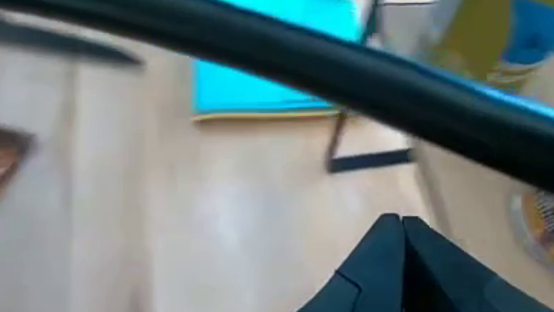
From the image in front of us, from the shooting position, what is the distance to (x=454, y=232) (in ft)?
0.48

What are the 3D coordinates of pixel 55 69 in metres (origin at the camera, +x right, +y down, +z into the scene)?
(-0.151, -0.060, 0.350)

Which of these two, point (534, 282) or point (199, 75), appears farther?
point (199, 75)

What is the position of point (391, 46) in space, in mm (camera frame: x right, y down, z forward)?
(46, -44, 182)

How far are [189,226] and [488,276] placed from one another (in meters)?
0.24

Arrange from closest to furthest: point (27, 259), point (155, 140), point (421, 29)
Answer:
point (421, 29) < point (27, 259) < point (155, 140)

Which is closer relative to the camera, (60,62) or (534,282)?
(534,282)

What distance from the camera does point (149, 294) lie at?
0.909ft

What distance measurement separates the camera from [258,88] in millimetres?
329

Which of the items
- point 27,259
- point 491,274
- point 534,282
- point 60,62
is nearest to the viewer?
point 491,274

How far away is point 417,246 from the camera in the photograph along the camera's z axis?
0.271ft

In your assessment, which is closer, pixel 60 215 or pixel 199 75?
pixel 60 215

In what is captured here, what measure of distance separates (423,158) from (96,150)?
22.9cm

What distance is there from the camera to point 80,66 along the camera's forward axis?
352 millimetres

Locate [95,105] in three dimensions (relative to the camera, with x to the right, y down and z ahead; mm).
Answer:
(-120, -34, 337)

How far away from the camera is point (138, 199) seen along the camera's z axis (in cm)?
30.5

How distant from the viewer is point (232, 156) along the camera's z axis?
0.32 meters

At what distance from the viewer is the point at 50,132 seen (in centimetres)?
32.6

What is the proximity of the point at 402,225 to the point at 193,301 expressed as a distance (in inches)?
8.10

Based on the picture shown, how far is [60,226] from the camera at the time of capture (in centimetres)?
29.5

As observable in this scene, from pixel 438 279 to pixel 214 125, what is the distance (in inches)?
10.84

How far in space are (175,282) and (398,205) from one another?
0.15 meters

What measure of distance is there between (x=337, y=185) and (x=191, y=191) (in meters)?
0.10
